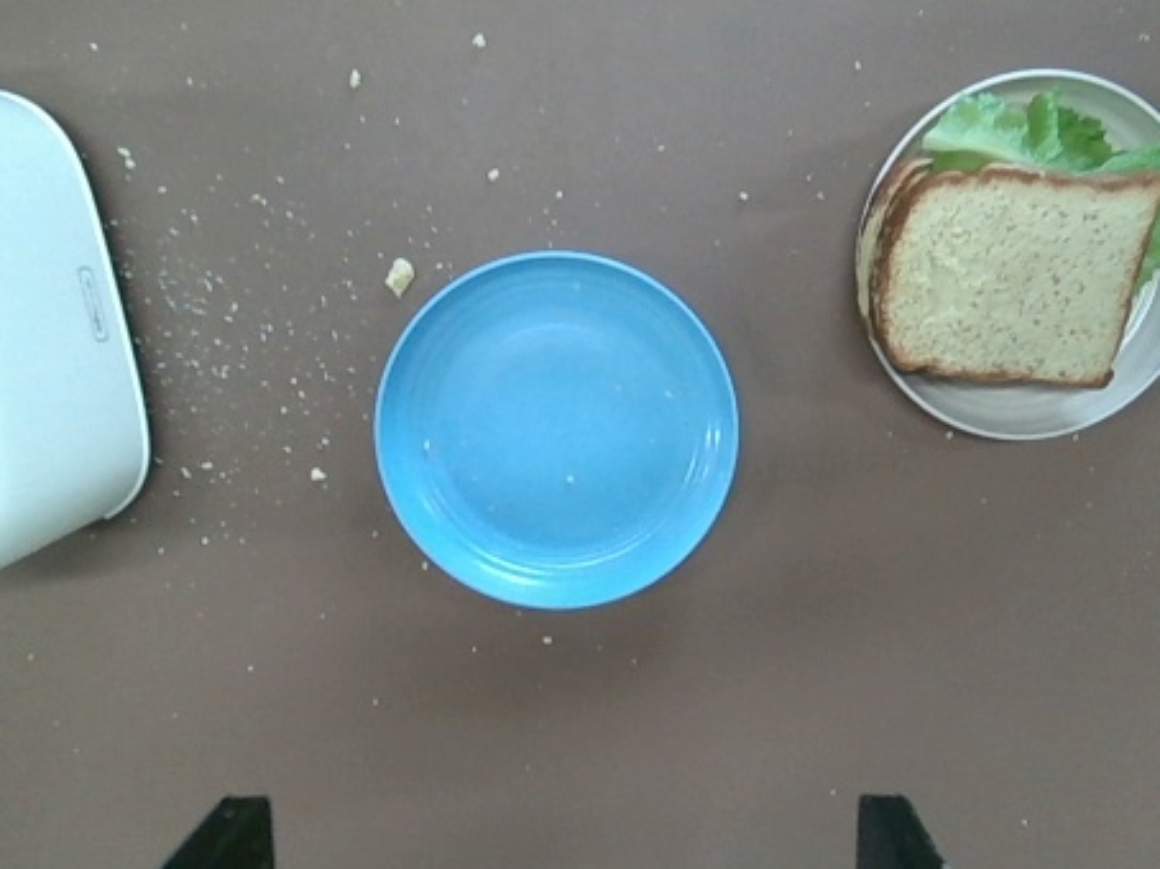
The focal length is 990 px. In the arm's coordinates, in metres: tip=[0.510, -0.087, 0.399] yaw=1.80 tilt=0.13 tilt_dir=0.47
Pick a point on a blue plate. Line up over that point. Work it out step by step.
Blue plate: pixel (558, 399)
Where the gripper would land: (589, 400)
Error right in the picture ≈ -0.017 m
Error up in the picture ≈ 0.001 m
Picture right, in the arm's axes = (cos(yaw), sin(yaw)) = (cos(1.80), sin(1.80)) = (-0.227, 0.974)
Picture up, in the arm's axes = (-sin(yaw), cos(yaw)) = (-0.974, -0.227)
Move = error right · picture right + error up · picture up = -0.017 · (-0.227, 0.974) + 0.001 · (-0.974, -0.227) = (0.003, -0.017) m
Goal = tip + move = (0.510, -0.087) + (0.003, -0.017) = (0.513, -0.104) m
Distance to move = √(0.003² + (-0.017)²) = 0.017 m
Lined up already (within 0.02 m)? 0.017 < 0.02, so yes
